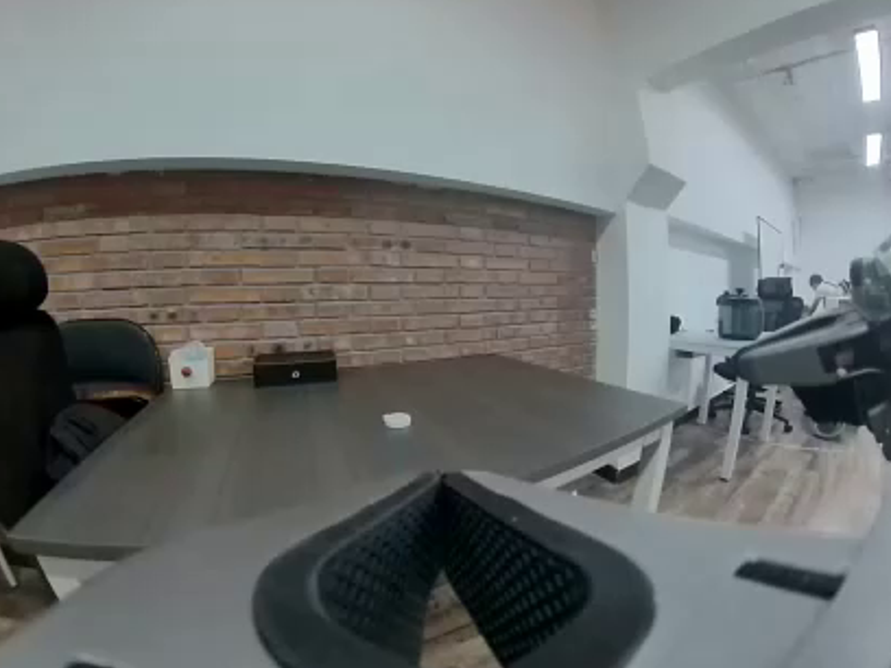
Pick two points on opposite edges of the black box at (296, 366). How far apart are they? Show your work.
True span ≈ 24.6 cm
Endpoints: (251, 370), (334, 364)
Span in pixels = sqrt((334 - 251)^2 + (370 - 364)^2) = 83 px
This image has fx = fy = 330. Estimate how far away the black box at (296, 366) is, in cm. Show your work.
Depth = focal length * true span / span in pixels = 330 * 24.6 / 83 = 97.8 cm
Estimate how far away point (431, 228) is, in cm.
126.2
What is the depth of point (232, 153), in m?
0.82
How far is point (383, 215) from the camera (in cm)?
117.7
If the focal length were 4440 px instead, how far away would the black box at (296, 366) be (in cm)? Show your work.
Depth = focal length * true span / span in pixels = 4440 * 24.6 / 83 = 1316.0 cm
